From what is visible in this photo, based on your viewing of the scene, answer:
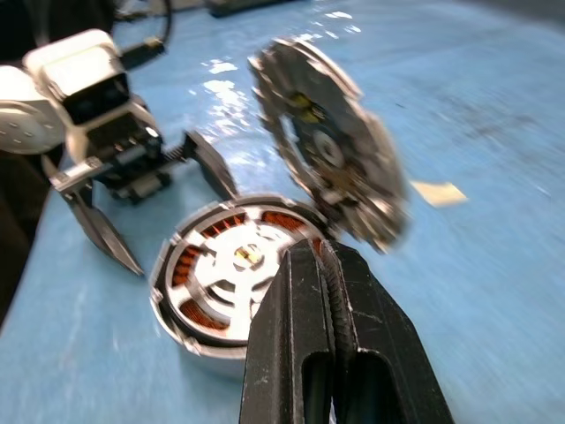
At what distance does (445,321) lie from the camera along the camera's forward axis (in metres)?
0.176

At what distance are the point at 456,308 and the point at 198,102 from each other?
346mm

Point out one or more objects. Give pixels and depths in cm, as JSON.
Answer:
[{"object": "lid", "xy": [330, 159], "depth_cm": 15.1}]

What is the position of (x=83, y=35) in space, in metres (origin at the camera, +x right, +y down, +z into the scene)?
(-0.114, -0.105, 0.201)

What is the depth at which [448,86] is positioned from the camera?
36.4 cm

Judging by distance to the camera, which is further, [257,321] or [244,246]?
[244,246]

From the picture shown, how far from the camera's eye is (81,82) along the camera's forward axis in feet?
0.642

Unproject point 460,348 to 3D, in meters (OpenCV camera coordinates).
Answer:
(0.087, 0.064, 0.166)

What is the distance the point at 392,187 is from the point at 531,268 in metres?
0.134

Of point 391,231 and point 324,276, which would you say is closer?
point 324,276

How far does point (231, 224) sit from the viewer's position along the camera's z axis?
201 mm

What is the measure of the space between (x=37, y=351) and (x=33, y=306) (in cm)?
3.6

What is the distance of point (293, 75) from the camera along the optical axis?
0.133 meters

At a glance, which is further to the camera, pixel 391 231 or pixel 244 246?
pixel 244 246

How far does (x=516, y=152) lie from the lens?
0.890ft

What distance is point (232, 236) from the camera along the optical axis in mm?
193

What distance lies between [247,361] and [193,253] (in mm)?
128

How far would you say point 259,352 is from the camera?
0.209ft
